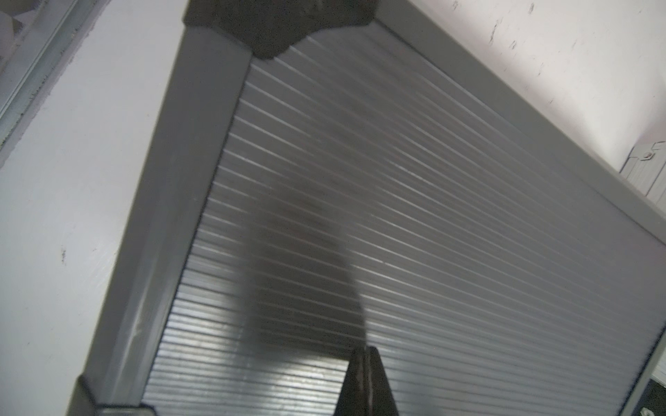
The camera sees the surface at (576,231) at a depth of 132 mm.
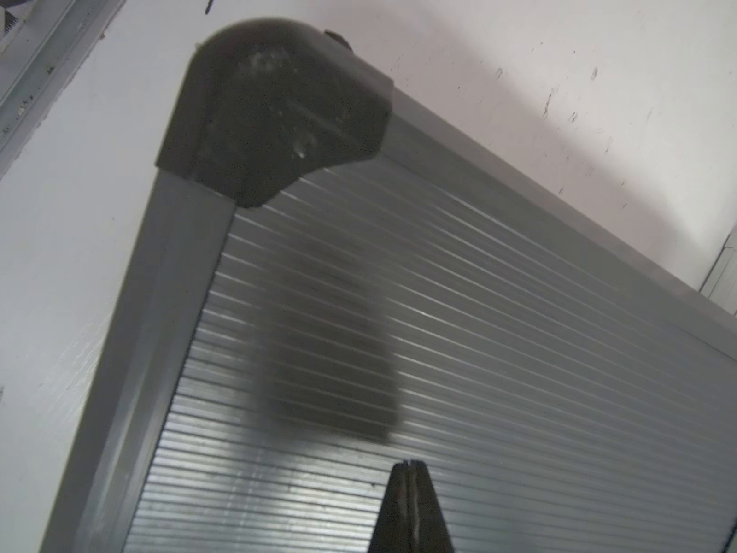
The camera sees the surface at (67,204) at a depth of 159 mm.
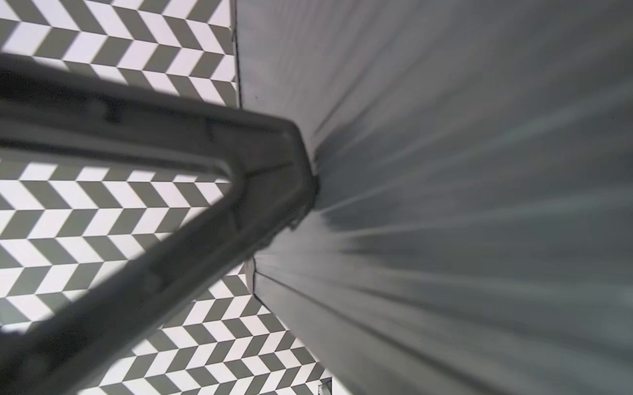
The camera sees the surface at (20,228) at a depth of 337 mm.
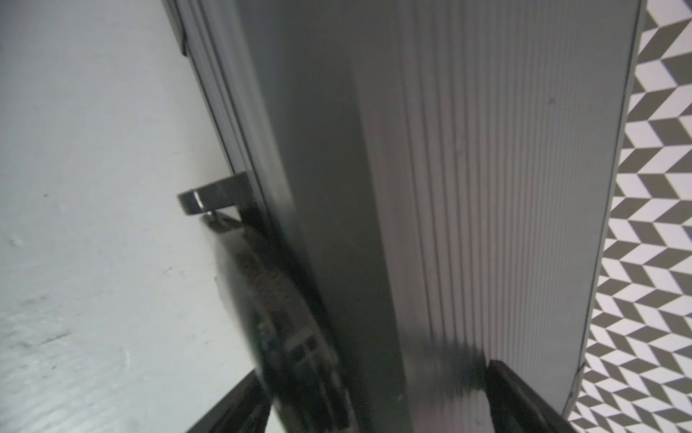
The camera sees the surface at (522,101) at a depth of 72 mm.
